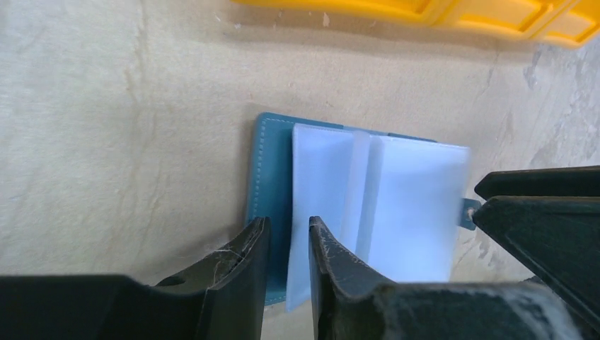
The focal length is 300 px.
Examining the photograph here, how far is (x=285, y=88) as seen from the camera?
6.40 inches

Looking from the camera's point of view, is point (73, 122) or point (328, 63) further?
point (328, 63)

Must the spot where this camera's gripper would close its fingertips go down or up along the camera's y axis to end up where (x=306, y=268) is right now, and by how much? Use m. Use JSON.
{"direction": "down", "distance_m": 0.030}

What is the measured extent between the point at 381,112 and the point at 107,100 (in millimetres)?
155

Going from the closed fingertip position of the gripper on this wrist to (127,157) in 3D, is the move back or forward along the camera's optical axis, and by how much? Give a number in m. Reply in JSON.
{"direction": "back", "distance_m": 0.022}

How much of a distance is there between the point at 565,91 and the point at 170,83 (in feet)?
1.51

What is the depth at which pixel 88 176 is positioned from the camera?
0.12 m

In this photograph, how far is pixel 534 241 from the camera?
0.10m

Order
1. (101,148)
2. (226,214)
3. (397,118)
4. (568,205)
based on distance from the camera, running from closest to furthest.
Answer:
(568,205), (101,148), (226,214), (397,118)

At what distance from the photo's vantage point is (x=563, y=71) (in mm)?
363

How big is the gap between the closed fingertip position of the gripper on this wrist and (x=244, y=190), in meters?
0.03

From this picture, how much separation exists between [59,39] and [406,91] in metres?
0.19

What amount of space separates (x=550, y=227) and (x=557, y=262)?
0.01 meters

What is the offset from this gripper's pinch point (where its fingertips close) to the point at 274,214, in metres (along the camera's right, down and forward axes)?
(-0.009, -0.003, 0.016)

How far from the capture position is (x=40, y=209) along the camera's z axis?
11.4 centimetres

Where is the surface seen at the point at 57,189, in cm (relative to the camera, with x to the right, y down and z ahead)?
(-9.5, 0.6, 11.6)

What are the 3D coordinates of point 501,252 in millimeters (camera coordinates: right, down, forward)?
(223, 90, 342)

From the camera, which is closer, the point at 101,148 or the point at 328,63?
the point at 101,148

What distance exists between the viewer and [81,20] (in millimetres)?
112

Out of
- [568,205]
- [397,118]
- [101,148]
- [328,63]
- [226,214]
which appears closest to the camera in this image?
[568,205]

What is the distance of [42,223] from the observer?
115 millimetres

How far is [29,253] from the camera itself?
0.373 ft

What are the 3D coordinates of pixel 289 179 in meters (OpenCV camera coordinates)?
(-0.008, 0.004, 0.165)

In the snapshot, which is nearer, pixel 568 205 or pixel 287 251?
pixel 568 205

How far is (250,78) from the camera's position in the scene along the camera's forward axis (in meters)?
0.15

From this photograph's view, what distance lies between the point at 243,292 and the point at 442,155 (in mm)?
191

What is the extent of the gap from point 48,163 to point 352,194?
0.15m
